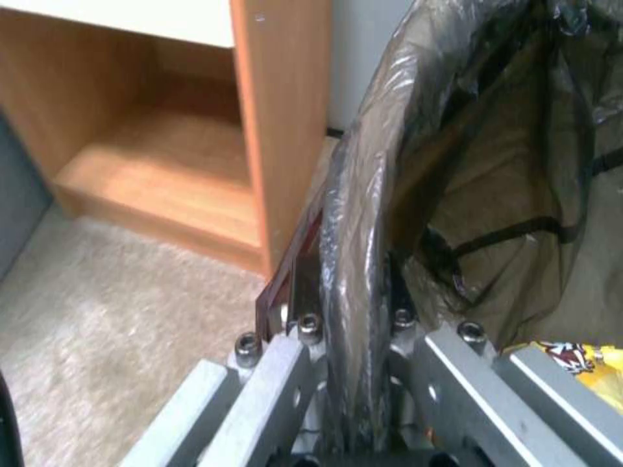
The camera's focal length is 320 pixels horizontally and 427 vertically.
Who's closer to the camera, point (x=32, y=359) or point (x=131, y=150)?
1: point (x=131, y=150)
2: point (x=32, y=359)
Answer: 2
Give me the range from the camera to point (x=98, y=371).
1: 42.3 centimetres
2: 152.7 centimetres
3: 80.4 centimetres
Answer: 1
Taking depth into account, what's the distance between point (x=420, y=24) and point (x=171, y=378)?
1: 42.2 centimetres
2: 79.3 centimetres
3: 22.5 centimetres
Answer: 1
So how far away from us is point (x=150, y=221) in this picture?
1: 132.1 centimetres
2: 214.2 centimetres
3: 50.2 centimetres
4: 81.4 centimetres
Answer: 3
